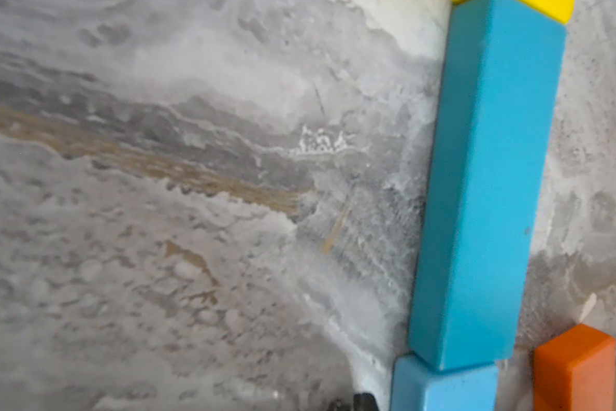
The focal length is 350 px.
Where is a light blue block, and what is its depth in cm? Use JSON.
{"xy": [504, 42], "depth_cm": 8.3}
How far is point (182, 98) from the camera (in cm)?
6.8
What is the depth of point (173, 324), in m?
0.074
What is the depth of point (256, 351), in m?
0.083
